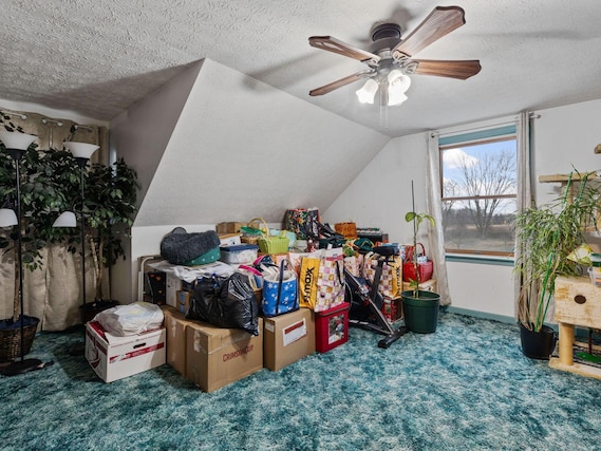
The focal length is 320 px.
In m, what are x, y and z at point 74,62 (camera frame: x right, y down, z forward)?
(-1.56, -1.13, 2.30)

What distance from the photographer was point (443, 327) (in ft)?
10.7

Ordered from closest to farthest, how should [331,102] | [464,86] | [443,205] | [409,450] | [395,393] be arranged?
[409,450] → [395,393] → [464,86] → [331,102] → [443,205]

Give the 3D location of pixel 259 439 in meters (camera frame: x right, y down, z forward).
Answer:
(-0.21, 1.12, 1.69)

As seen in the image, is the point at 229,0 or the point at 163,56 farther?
the point at 163,56

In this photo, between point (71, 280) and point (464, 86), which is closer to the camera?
point (464, 86)

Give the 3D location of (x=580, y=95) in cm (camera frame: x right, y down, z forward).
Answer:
(252, -117, 277)

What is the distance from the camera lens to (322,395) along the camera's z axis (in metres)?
2.08

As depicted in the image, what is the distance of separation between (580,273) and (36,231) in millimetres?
4767

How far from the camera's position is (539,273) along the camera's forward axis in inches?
98.6

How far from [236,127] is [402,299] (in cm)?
230

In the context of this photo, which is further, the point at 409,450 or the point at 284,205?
the point at 284,205

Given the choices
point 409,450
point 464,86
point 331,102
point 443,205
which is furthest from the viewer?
point 443,205

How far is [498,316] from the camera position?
343cm

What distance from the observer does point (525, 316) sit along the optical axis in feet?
8.78

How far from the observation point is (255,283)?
261 cm

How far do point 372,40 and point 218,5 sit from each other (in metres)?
0.89

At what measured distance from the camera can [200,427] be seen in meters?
1.80

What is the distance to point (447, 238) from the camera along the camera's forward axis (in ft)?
12.9

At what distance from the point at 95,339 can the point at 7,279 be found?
1.33 metres

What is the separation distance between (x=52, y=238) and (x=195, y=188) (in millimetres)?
1316

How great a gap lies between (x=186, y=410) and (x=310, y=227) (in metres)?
2.58

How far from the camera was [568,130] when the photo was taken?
301 centimetres
